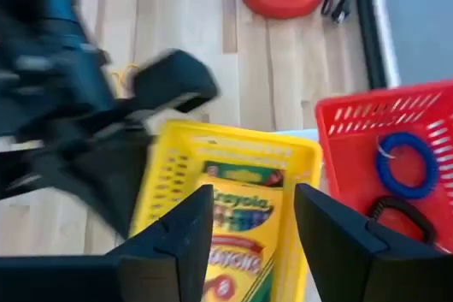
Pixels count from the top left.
If this picture were projected onto a translucent screen, which side would the red basket @ [438, 110] be on for someone watching from behind it: left or right?
left
Someone directly behind the camera, looking where it looks, wants to face the red basket @ [438, 110]. Should they turn left or right?
right
